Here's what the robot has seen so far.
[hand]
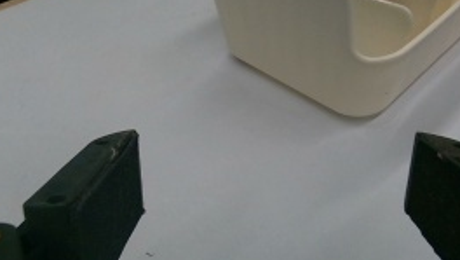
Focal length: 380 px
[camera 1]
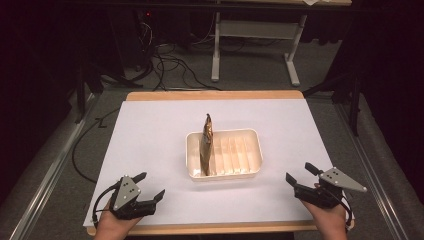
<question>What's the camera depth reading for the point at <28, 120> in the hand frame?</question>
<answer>The camera is 10.5 inches from the point at <28, 120> in the hand frame.</answer>
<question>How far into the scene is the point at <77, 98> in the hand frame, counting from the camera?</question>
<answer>11.0 inches or so.</answer>
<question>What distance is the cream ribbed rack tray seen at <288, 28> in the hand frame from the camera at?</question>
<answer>The camera is 8.4 inches from the cream ribbed rack tray seen at <288, 28> in the hand frame.</answer>
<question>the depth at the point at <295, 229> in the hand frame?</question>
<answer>Somewhere near 7.2 inches.</answer>
